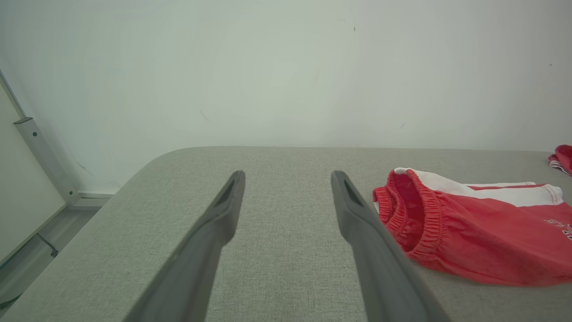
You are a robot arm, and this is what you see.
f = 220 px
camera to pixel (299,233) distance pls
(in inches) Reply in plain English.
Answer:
The depth is 10.6 inches.
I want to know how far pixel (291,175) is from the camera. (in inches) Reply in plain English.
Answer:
Somewhere near 14.7 inches.
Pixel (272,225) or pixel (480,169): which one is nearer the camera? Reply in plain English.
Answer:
Looks like pixel (272,225).
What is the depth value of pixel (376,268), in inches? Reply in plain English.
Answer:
The depth is 2.5 inches.
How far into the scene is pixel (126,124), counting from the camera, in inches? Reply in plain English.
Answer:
It's roughly 24.1 inches from the lens.
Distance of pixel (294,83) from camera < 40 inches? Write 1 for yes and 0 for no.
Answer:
1
